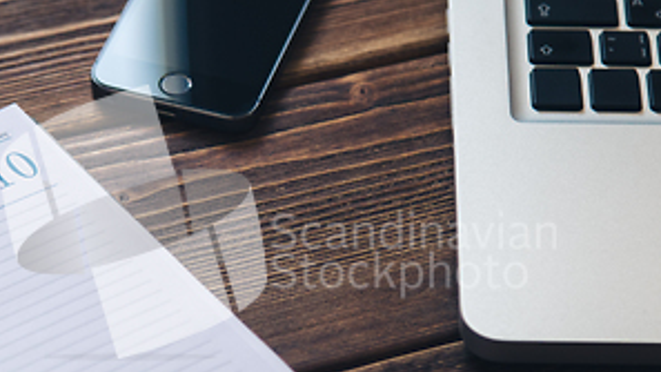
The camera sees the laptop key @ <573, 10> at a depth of 42 centimetres.
